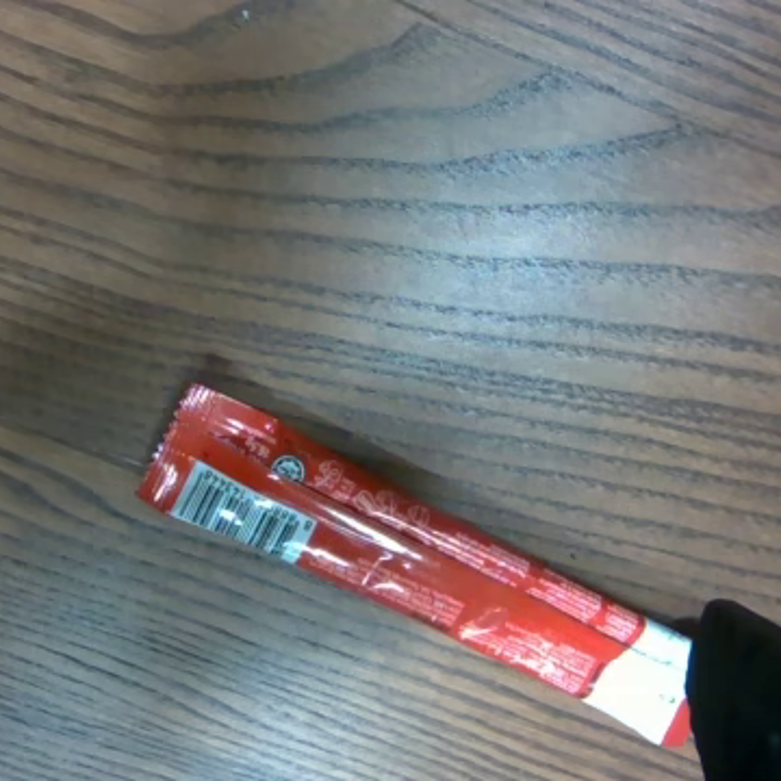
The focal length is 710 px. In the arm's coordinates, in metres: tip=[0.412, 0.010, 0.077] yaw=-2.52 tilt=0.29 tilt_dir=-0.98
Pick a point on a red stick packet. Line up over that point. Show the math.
Red stick packet: pixel (211, 487)
Spot straight below the gripper: (297, 483)
Error right in the picture ≈ -0.021 m
Error up in the picture ≈ -0.001 m
Picture right, in the arm's axes = (cos(yaw), sin(yaw)) = (cos(-2.52), sin(-2.52)) = (-0.813, -0.582)
Picture up, in the arm's axes = (-sin(yaw), cos(yaw)) = (0.582, -0.813)
Move = error right * picture right + error up * picture up = -0.021 * (-0.813, -0.582) + (-0.001) * (0.582, -0.813) = (0.016, 0.013) m
Target = tip + move = (0.412, 0.010) + (0.016, 0.013) = (0.428, 0.023) m
Length of the move = sqrt(0.016^2 + 0.013^2) = 0.021 m
Lined up before the move (within 0.02 m)? 0.021 >= 0.02, so no
